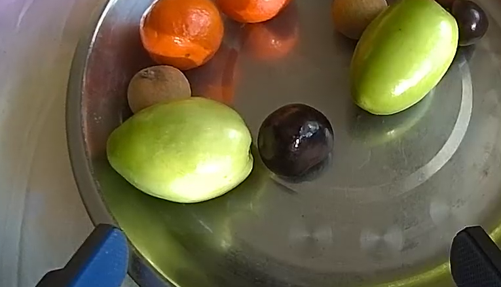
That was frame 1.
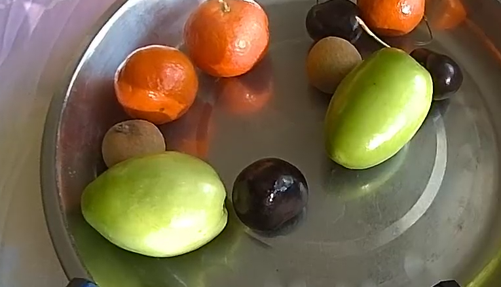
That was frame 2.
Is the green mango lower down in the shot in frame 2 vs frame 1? yes
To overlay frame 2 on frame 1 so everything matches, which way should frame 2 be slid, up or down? up
